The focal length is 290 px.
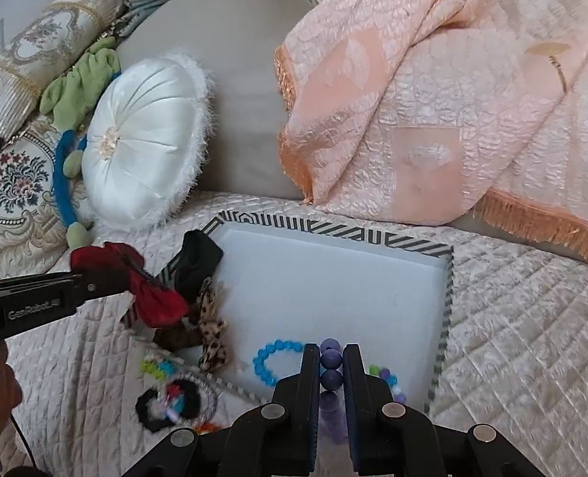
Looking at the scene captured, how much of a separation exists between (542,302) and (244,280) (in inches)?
14.60

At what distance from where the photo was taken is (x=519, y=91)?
24.7cm

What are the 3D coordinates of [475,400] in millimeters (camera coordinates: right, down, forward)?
(156, 137, 190)

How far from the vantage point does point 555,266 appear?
0.29 metres

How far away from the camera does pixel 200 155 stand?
18.84 inches

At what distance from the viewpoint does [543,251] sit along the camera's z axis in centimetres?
31.5

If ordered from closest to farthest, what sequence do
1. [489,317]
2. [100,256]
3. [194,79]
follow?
[100,256], [489,317], [194,79]

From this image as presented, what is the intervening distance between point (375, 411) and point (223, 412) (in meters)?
0.21

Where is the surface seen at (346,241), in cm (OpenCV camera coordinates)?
(6.6, 0.4, 36.7)

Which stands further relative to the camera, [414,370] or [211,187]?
[211,187]

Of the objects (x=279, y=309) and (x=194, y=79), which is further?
(x=194, y=79)

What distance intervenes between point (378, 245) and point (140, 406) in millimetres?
322

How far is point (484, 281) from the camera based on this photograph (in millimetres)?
296

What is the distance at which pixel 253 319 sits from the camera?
30.6cm

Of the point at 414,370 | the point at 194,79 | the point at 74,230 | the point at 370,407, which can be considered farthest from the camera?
the point at 74,230

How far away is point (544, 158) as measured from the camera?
0.25m

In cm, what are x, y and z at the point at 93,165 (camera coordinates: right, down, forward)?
(-44.6, -17.8, 52.8)

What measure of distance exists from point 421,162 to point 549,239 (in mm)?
217

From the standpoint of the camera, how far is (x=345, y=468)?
0.17 meters

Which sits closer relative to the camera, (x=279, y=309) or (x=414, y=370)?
(x=414, y=370)

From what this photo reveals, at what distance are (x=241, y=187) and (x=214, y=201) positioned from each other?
0.209 ft

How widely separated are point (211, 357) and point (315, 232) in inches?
8.32

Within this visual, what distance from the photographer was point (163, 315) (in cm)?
19.4
